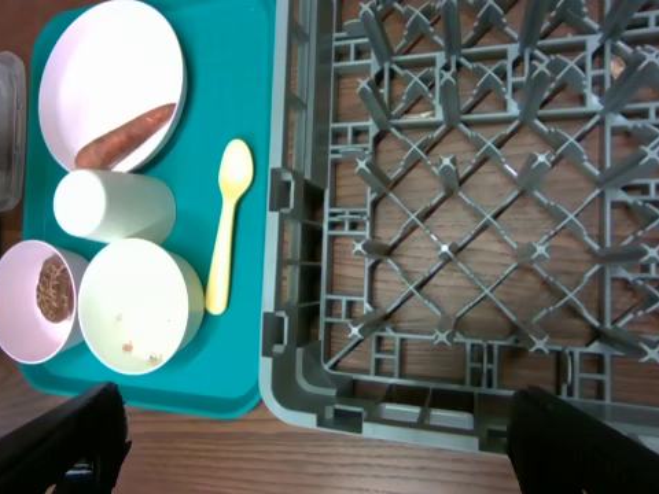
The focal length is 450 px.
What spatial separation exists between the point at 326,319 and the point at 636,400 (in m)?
0.22

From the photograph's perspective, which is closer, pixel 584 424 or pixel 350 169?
pixel 584 424

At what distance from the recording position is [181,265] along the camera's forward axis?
1.263 feet

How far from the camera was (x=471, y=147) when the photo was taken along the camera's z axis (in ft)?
1.15

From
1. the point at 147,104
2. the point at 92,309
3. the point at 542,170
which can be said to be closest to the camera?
the point at 542,170

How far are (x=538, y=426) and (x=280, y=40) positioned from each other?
28.5 centimetres

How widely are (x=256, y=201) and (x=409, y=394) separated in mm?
211

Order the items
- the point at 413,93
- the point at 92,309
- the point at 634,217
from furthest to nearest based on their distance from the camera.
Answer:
the point at 92,309 → the point at 413,93 → the point at 634,217

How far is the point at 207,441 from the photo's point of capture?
0.41 m

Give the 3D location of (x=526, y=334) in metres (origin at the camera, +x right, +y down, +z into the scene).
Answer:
(0.139, 0.061, 0.318)

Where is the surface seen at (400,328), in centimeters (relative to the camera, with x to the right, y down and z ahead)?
(5.6, 6.5, 35.6)

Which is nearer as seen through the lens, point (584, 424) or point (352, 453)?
point (584, 424)

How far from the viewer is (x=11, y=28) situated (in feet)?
1.72

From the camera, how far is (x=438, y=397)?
0.33 metres

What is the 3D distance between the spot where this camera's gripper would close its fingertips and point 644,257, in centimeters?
22.1

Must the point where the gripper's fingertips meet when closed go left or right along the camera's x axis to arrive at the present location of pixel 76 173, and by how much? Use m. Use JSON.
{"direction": "left", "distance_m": 0.208}

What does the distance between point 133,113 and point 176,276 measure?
0.20m

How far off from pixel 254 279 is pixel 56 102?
308 mm

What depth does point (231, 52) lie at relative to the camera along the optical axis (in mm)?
425

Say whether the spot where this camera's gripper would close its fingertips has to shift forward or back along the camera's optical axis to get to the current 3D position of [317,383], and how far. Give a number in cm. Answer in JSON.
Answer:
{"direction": "forward", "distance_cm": 23.4}

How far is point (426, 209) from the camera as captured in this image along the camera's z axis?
0.35 meters

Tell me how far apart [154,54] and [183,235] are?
0.628ft

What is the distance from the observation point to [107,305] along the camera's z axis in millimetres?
422

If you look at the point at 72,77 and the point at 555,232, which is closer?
the point at 555,232

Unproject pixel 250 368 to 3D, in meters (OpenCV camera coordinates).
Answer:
(-0.071, 0.109, 0.400)

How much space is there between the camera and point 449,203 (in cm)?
35.3

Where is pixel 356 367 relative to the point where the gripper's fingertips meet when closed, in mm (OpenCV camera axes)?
(25, 62, 266)
